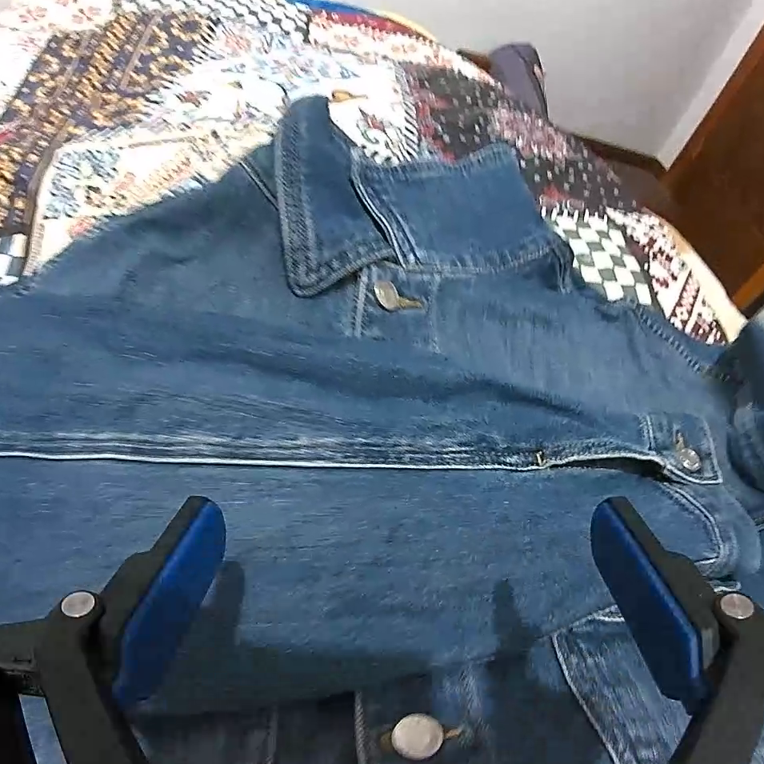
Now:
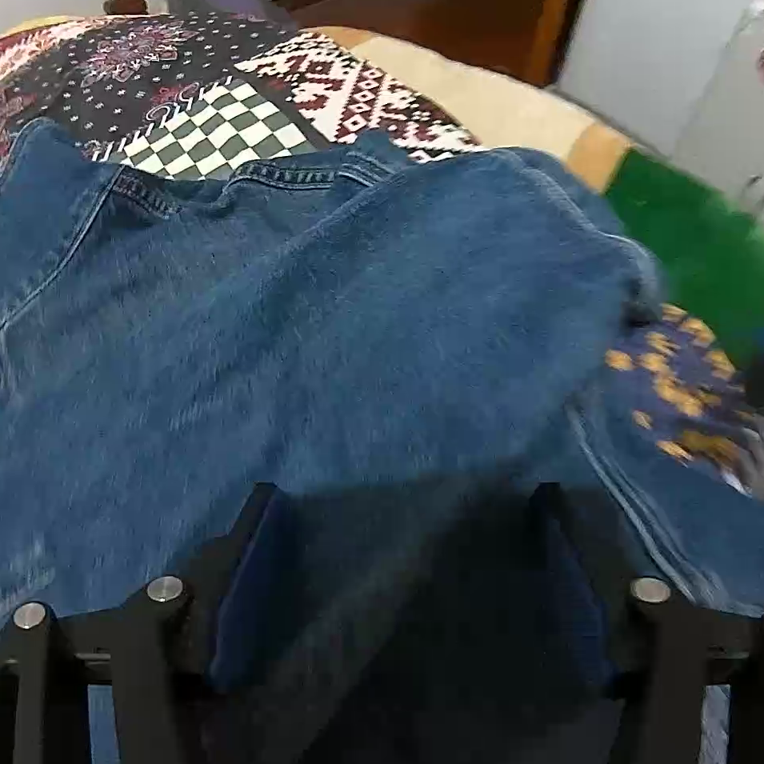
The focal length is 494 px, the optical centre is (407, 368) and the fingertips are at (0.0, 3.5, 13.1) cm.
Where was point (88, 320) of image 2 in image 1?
[505, 321]
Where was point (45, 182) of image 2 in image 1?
[505, 203]
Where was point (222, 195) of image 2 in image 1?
[610, 306]
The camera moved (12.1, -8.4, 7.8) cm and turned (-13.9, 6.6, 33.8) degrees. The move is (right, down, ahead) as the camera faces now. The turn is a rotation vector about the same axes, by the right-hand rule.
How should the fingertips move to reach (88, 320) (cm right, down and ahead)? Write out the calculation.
In image 1: (505, 321)
Lens distortion: too large to triangulate
Depth by eye ≈ 17.8 cm
Right of the camera ≈ -13.6 cm
Down from the camera ≈ -2.1 cm
From the fingertips = (right, down, depth) - fingertips = (-13.6, -2.1, 17.8) - (0.0, 3.5, 13.1) = (-13.6, -5.6, 4.7) cm
Between the fingers? no
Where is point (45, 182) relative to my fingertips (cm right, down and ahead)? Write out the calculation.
In image 1: (505, 203)
Lens distortion: too large to triangulate
Depth by eye ≈ 17.9 cm
Right of the camera ≈ -17.7 cm
Down from the camera ≈ -9.1 cm
From the fingertips = (right, down, depth) - fingertips = (-17.7, -9.1, 17.9) - (0.0, 3.5, 13.1) = (-17.7, -12.6, 4.8) cm
Between the fingers? no
